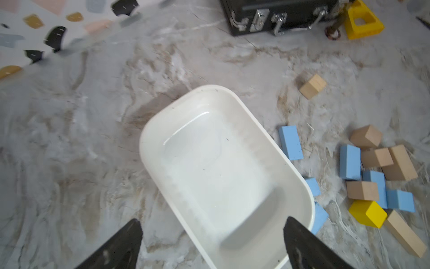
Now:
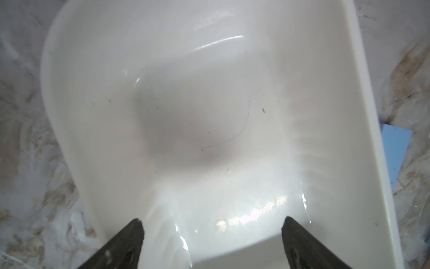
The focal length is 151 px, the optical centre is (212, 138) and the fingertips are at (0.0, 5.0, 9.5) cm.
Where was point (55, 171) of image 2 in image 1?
[122, 214]
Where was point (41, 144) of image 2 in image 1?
[113, 200]
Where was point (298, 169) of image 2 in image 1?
[255, 161]
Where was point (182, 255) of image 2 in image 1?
[212, 238]
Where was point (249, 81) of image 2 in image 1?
[216, 129]
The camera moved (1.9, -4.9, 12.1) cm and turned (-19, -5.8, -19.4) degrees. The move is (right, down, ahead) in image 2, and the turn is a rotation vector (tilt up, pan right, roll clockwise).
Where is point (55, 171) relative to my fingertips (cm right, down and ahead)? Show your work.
Same point in image 1: (122, 214)
Lens distortion: small
Without the rotation = (122, 214) rotated by (19, 5.8, 19.4) degrees = (137, 130)
Disparity in x = 137 − 55 = 82 px
Pixels from centre = 137 − 212 = -75 px
Depth = (focal length × move right − pixels from centre × move ahead) / disparity = (151 × 1.9 − (-75) × 12.1) / 82 = (286.9 − (-907.5)) / 82 = 1194.4 / 82 = 14.6 cm
Right of the camera ≈ -15.3 cm
Down from the camera ≈ 3.0 cm
Offset = (right, down, depth) − fingertips = (-15.3, 3.0, 14.6) − (0.0, 5.0, 9.5) = (-15.3, -2.0, 5.1) cm
Between the fingers? no
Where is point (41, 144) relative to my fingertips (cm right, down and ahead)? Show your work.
Same point in image 1: (113, 200)
Lens distortion: small
Without the rotation = (113, 200) rotated by (19, 5.8, 19.4) degrees = (131, 116)
Disparity in x = 131 − 41 = 90 px
Pixels from centre = 131 − 212 = -81 px
Depth = (focal length × move right − pixels from centre × move ahead) / disparity = (151 × 1.9 − (-81) × 12.1) / 90 = (286.9 − (-980.1)) / 90 = 1267 / 90 = 14.1 cm
Right of the camera = (x − centre x) × depth / focal length = (41 − 212) × 14.1 / 151 = -16.0 cm
Down from the camera = (y − centre y) × depth / focal length = (144 − 138) × 14.1 / 151 = 0.6 cm
Offset = (right, down, depth) − fingertips = (-16.0, 0.6, 14.1) − (0.0, 5.0, 9.5) = (-16.0, -4.4, 4.6) cm
Between the fingers? no
